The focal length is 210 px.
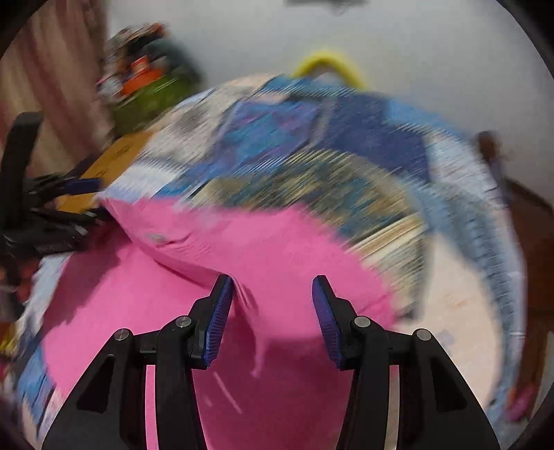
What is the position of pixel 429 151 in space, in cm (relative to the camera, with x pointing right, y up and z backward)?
(26.0, 12.7, -26.3)

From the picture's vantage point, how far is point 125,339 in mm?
61

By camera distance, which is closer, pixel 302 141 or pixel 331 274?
pixel 331 274

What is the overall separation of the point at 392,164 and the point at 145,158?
0.501 m

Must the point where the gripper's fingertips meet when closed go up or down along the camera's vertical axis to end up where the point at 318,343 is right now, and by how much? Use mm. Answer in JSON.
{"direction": "down", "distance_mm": 30}

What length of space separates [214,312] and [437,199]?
10.92 inches

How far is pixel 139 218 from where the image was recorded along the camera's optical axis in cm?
18.7

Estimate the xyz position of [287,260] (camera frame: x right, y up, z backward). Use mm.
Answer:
(12, -22, -147)

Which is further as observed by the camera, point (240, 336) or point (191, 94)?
point (191, 94)

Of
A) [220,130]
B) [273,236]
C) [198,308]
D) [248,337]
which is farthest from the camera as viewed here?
[220,130]

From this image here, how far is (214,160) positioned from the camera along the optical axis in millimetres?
352

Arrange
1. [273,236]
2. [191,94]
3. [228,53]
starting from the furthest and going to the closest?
[191,94] → [228,53] → [273,236]

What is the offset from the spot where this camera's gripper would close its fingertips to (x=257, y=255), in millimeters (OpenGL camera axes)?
(-11, 18, -22)

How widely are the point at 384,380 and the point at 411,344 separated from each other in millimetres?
27

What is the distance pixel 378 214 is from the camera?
0.157 m

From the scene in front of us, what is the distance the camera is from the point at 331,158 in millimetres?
225

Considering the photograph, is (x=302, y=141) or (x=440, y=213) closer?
(x=440, y=213)

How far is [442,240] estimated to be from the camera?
13.6 cm

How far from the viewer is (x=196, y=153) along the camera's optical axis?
411 millimetres

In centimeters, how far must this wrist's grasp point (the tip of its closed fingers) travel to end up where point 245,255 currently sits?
3.5

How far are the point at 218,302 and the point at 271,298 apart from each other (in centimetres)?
4.4

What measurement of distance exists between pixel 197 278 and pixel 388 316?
13.6 cm

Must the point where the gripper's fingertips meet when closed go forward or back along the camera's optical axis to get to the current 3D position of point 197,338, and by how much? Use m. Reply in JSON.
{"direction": "back", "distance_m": 0.059}

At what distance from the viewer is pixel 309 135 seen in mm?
333

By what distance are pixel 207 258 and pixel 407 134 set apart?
369 mm

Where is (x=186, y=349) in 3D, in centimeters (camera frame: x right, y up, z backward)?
(-3.1, -4.4, -6.5)

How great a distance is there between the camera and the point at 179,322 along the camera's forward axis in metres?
0.076
